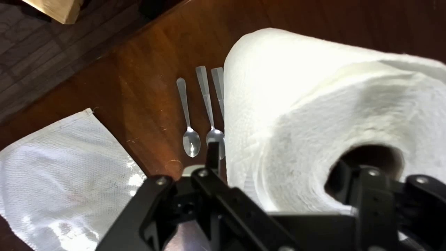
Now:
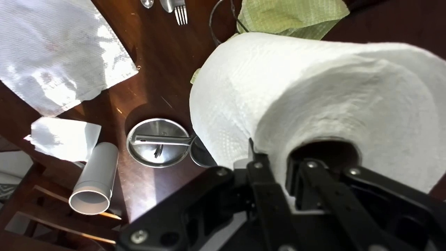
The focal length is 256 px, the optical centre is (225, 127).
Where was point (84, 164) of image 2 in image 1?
out of view
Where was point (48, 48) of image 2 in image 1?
[70, 198]
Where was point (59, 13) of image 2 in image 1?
[86, 163]
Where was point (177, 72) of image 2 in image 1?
hidden
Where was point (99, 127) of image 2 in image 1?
out of view
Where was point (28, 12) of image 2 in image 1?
[51, 163]
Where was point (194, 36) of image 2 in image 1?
hidden
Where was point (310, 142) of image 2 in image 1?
moved
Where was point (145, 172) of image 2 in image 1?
out of view
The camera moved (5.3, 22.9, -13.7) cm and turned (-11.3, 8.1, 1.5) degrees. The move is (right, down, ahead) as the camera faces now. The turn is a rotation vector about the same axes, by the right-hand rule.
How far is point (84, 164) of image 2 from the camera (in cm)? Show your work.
Same point in image 1: out of view, so can't triangulate
Depth by eye ≈ 78.7 cm
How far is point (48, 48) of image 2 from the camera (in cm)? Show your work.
Same point in image 1: (70, 198)
Lens distortion: small
With the camera's turn undone = (70, 198) rotated by (11.3, -8.1, -1.5) degrees = (24, 155)
Disparity in y = 155 − 48 = 107 px
Pixels from centre = 155 − 127 = 28 px
Depth = (focal length × move down − pixels from centre × move ahead) / disparity = (256 × 22.9 − 28 × (-13.7)) / 107 = (5862.4 − (-383.6)) / 107 = 6246 / 107 = 58.4 cm
